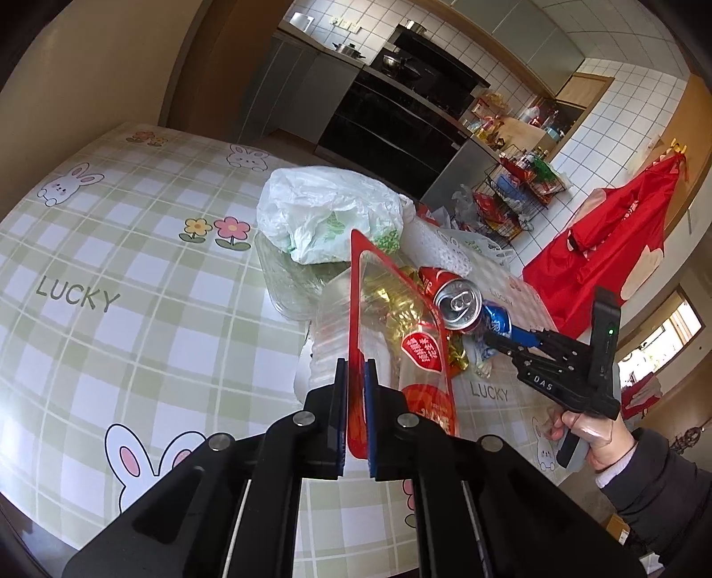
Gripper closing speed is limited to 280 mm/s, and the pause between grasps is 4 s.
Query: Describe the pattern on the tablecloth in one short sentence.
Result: It has a green and white checked pattern with cartoon rabbits and flowers.
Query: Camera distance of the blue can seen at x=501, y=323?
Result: 0.28 m
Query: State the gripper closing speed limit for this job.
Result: 280 mm/s
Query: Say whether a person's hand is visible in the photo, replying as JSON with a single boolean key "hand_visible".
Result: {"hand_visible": true}
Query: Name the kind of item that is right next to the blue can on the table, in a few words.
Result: A red drink can
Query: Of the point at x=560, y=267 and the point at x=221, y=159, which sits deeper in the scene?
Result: the point at x=560, y=267
